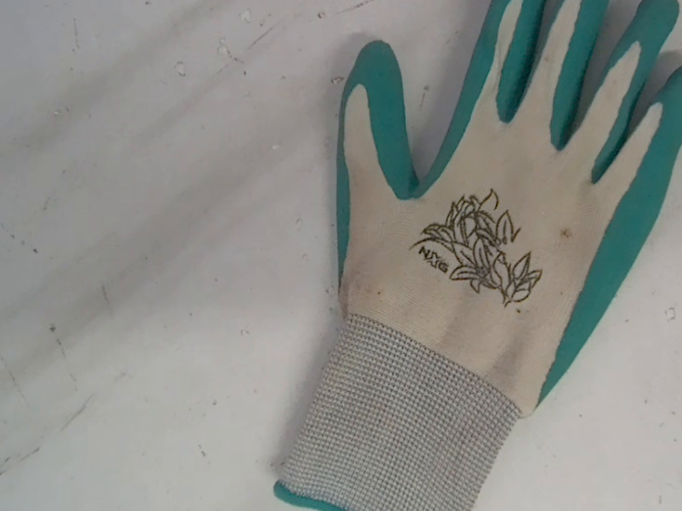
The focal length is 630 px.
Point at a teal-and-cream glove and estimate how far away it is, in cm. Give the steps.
Pixel: (490, 243)
Endpoints: (339, 163), (607, 306)
Size in the image = √((607 − 339)² + (306 − 163)²) = 304 px
Real size ≈ 11.1 cm
Depth = focal length × real size ÷ size in the image = 630 × 11.1 ÷ 304 = 23.0 cm
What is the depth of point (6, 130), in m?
0.258
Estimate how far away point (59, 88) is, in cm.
25.8
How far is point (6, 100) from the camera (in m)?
0.259
